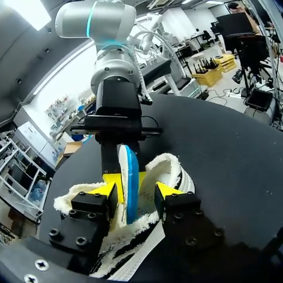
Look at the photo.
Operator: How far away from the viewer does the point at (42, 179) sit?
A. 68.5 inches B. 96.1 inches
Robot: B.
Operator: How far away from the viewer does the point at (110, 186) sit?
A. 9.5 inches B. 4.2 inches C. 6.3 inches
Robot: B.
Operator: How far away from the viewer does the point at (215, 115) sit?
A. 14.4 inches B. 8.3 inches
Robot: B.
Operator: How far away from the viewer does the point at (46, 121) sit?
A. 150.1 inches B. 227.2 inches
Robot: A.
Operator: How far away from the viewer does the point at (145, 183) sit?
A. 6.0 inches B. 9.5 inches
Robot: A.
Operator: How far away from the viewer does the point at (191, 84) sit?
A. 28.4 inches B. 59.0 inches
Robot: B.
